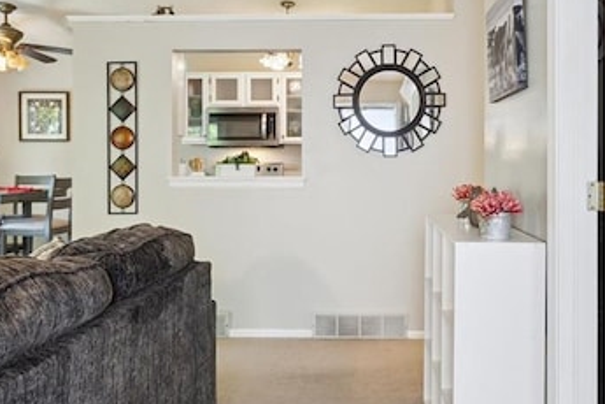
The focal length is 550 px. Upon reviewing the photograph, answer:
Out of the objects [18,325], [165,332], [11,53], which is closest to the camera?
[18,325]

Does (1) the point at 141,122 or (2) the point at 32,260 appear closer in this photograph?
(2) the point at 32,260

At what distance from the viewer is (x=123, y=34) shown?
389 cm

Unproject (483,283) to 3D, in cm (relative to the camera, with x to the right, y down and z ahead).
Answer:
(60, 27, 177)

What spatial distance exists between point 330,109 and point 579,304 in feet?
7.84

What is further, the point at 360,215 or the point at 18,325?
the point at 360,215

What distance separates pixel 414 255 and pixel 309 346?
0.92 meters

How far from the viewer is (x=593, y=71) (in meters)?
1.60

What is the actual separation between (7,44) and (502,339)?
4495mm

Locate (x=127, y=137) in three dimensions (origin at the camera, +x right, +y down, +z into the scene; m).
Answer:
(-1.20, -0.46, 3.93)

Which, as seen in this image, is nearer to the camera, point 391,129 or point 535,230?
point 535,230

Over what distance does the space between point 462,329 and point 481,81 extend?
230 centimetres

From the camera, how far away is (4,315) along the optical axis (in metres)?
1.12

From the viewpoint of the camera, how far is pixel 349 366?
10.7ft

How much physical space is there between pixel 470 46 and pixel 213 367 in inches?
104

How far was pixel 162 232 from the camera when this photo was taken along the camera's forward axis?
200cm

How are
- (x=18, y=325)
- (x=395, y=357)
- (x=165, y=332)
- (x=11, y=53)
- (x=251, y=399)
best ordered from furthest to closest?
(x=11, y=53), (x=395, y=357), (x=251, y=399), (x=165, y=332), (x=18, y=325)

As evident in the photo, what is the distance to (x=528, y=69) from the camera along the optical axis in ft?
6.31

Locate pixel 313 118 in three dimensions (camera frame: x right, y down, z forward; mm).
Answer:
(83, -580, 3763)

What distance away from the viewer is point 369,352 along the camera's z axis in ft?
11.5

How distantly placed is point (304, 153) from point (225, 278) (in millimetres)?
1019

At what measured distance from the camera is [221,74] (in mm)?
6293

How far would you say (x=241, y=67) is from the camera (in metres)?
6.50
